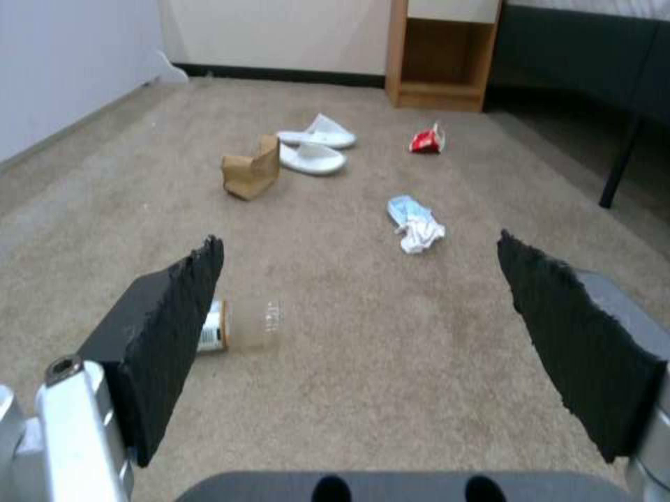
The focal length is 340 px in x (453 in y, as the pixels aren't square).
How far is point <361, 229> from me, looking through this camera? About 74.7 centimeters.
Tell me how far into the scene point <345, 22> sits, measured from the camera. Around 164.8 centimeters.
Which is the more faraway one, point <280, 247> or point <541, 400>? Point <280, 247>, it's more distant.
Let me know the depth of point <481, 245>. Depth: 72.6 centimeters.
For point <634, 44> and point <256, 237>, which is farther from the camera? I'd go with point <634, 44>.
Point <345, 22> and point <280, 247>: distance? That's roughly 128.9 centimeters.
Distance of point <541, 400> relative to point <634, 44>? Somewhere around 78.1 centimeters.
